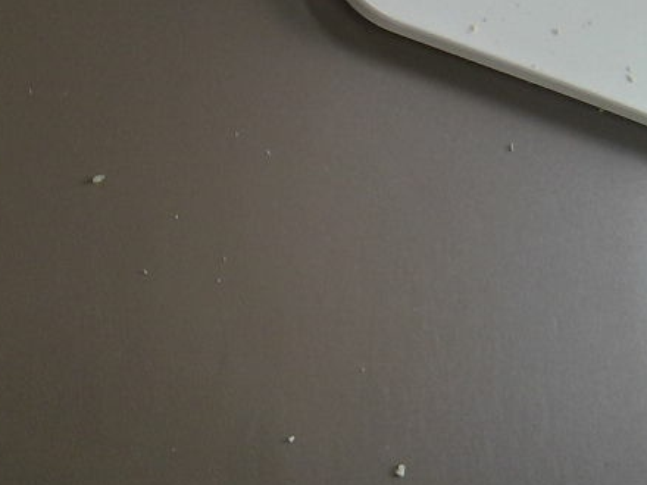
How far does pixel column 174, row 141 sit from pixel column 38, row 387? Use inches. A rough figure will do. Around 4 in, point to point.
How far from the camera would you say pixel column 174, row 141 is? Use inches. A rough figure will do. It's 10 in away.
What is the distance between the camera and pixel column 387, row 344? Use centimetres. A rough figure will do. Roughly 25 cm.
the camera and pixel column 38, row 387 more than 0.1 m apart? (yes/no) Yes
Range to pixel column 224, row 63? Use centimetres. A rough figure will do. Roughly 26 cm.
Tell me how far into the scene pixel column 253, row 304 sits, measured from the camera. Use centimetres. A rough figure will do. That's 23 cm.
